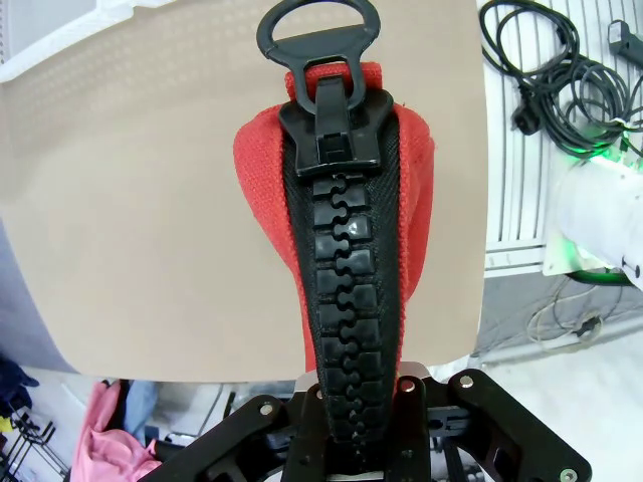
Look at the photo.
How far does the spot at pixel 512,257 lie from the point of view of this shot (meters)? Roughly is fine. Depth: 0.51 m.
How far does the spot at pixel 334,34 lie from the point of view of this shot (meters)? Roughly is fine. Depth: 0.10 m.
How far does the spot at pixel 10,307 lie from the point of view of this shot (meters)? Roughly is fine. Depth: 1.63 m.
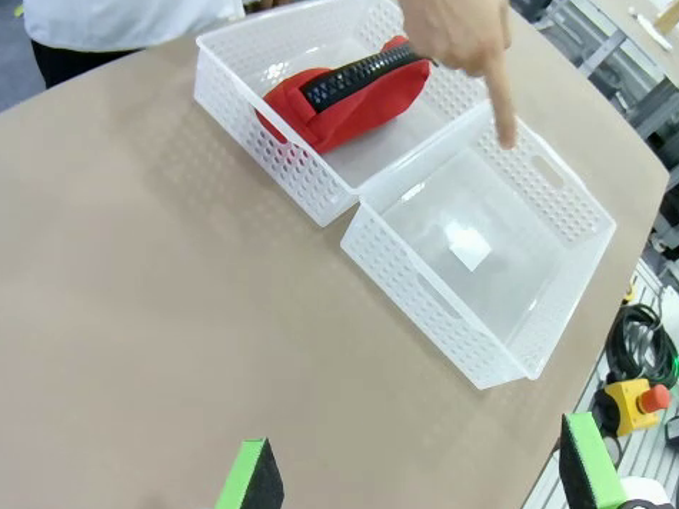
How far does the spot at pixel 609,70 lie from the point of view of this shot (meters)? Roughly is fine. Depth: 2.40 m.
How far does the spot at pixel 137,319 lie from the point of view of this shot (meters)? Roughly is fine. Depth: 0.38 m.
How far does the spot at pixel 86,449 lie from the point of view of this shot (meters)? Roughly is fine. Depth: 0.31 m.
